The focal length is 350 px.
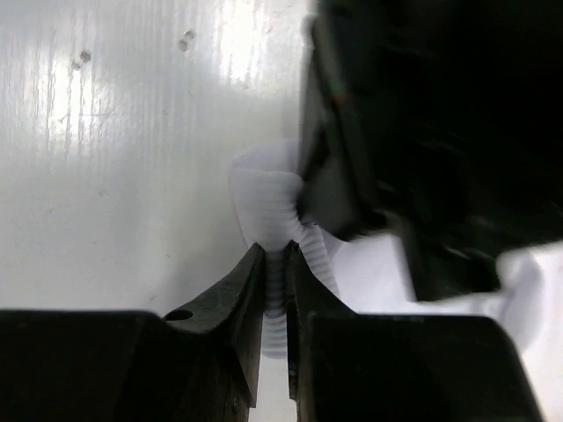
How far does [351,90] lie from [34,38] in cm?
13.5

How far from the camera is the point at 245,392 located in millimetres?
89

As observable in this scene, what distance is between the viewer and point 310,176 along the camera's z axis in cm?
11.5

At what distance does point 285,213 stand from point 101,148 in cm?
8.2

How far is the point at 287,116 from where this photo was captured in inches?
6.69

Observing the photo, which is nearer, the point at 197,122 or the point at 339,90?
the point at 339,90

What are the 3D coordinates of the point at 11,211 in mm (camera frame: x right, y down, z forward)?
(-110, 1, 136)

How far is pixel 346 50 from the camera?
73 mm

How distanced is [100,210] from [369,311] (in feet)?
0.483

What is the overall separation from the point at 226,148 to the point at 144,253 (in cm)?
6.0

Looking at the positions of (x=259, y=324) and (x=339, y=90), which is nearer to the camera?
(x=339, y=90)

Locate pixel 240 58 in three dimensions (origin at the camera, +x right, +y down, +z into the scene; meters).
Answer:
(-0.022, -0.070, 0.160)

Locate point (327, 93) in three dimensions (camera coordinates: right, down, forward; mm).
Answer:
(9, -28, 82)

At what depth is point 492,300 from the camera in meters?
0.229

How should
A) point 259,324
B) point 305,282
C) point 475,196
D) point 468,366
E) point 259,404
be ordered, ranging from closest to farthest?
point 468,366
point 475,196
point 305,282
point 259,324
point 259,404

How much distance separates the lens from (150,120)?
0.150 meters

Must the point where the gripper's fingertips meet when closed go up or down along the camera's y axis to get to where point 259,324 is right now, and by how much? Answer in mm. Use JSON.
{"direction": "down", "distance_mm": 22}

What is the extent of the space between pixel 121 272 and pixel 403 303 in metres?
0.154

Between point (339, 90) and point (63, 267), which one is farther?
point (63, 267)

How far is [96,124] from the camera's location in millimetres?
143

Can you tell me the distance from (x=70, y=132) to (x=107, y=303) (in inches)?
2.93

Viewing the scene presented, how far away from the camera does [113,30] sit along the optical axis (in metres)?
0.141

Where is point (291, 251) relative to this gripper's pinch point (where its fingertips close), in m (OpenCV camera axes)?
(0.006, -0.002, -0.014)

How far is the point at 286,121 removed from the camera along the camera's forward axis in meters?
0.170

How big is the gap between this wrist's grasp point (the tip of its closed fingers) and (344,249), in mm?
51

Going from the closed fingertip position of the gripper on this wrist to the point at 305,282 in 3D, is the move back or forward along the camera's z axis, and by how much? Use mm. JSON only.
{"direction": "back", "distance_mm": 49}

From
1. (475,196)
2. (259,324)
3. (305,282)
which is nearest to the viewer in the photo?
(475,196)
